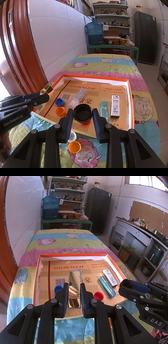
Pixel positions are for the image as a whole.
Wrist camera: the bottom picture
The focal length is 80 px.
Along the camera's viewing axis, the teal lighter seen at (106, 286) is 24.2 cm out.
The camera's distance to the gold rectangular case seen at (74, 285) comes out to 11.2 cm.
The depth of the surface at (109, 280) exceeds that of the surface at (40, 294) by 8.8 cm.
From the camera's viewpoint, the closer of the orange-rimmed cardboard tray seen at (75, 255) and the red cap seen at (98, 295) is the red cap.
The distance from the gold rectangular case seen at (74, 285) to the teal lighter seen at (106, 286) is 16.4 cm.
Between the surface at (59, 311) and the surface at (64, 294), the one that comes first in depth is the surface at (59, 311).
